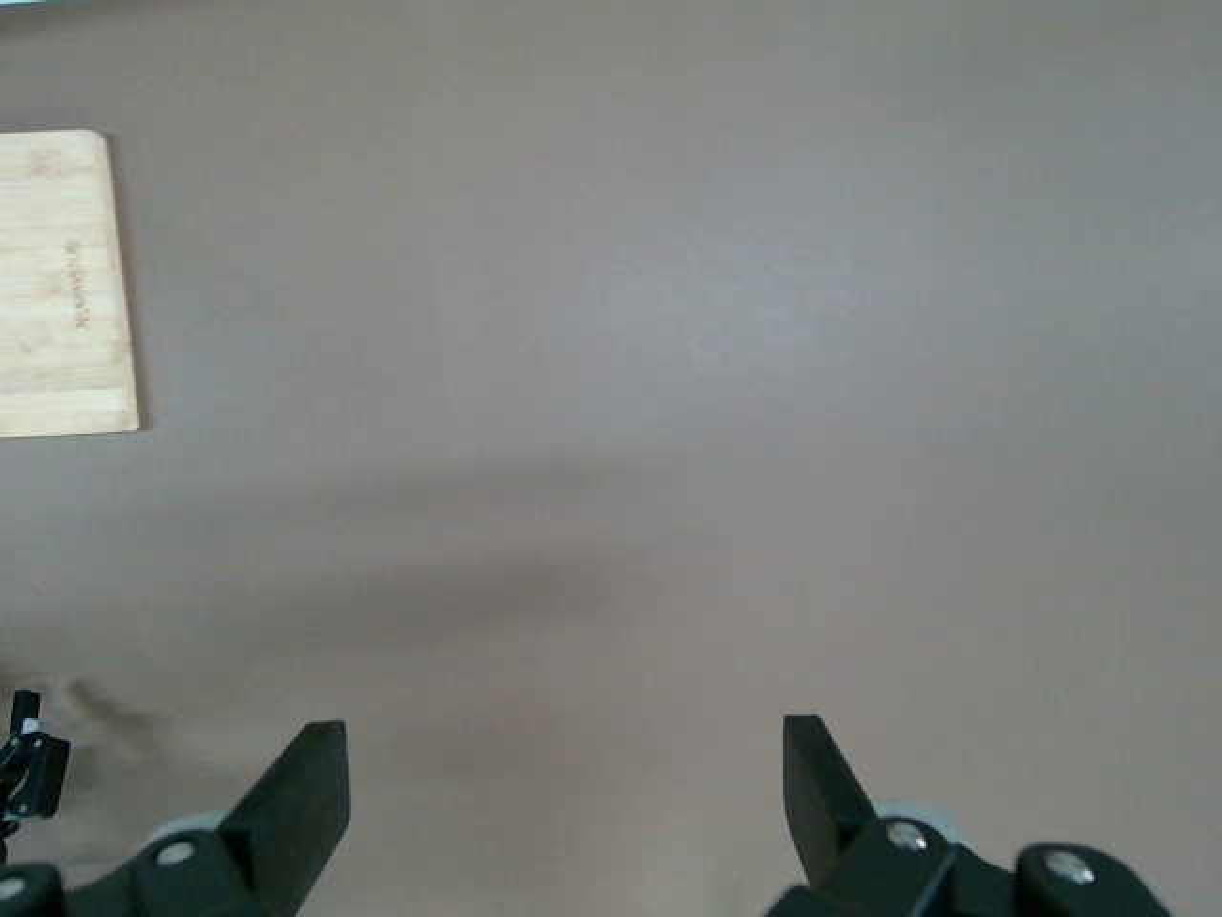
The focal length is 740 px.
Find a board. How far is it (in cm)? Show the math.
Location: (65, 339)
Opposite edges: (69, 130), (69, 432)
Span in the image = 432 - 130 = 302 px
True span ≈ 24.1 cm
Depth = focal length * true span / span in the image = 740 * 24.1 / 302 = 59.1 cm
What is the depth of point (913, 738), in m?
0.646
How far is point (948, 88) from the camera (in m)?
0.586
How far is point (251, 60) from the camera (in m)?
0.587
